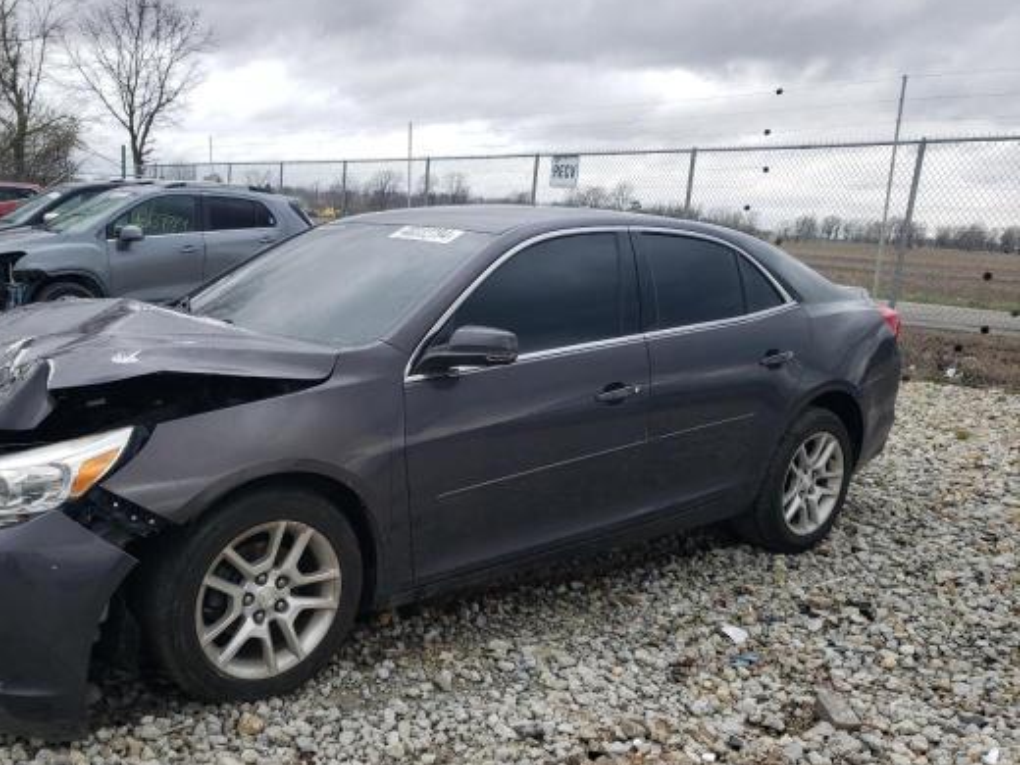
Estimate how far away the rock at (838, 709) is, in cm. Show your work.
Endpoints: (817, 691), (857, 729)
True span ≈ 19.4 cm
Span in the image = √((857 - 817)² + (729 - 691)²) = 55 px
Focal length ≈ 960 px
Distance from the camera = focal length × true span / span in the image = 960 × 19.4 / 55 = 338.6 cm
